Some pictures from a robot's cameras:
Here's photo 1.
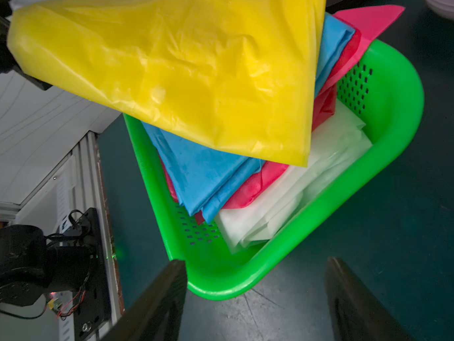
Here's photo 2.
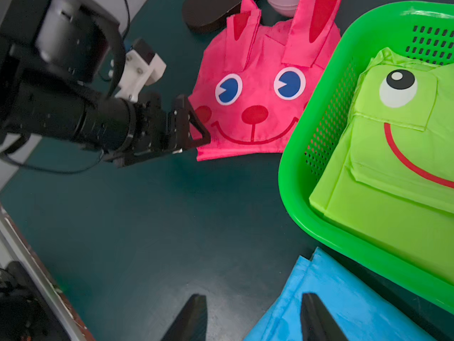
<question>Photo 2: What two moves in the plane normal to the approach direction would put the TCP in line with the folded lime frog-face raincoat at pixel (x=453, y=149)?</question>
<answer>right by 20.8 cm, then up by 0.1 cm</answer>
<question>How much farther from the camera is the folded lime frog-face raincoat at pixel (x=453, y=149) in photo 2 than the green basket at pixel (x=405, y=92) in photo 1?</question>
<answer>6.3 cm</answer>
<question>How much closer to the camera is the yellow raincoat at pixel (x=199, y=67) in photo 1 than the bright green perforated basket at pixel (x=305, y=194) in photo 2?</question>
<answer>6.9 cm</answer>
